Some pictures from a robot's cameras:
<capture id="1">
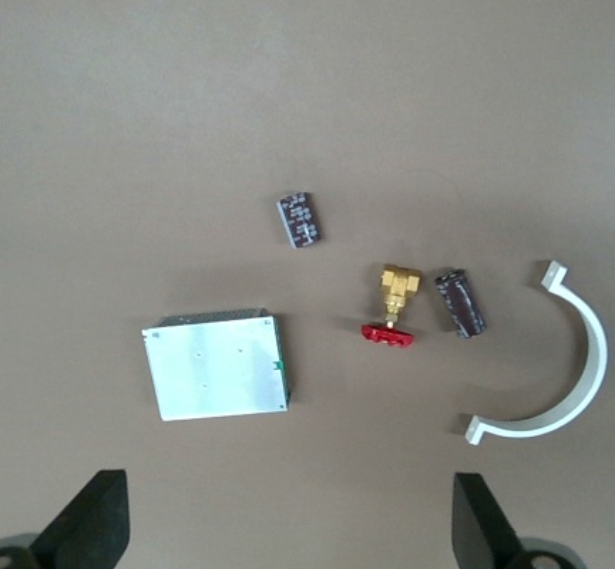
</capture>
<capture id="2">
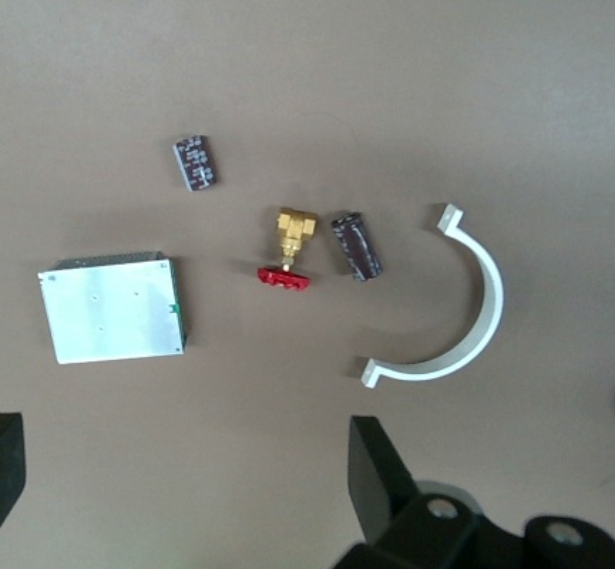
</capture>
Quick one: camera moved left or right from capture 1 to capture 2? right
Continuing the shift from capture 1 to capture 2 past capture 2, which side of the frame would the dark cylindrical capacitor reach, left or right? left
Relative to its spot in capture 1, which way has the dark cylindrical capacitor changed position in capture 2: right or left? left
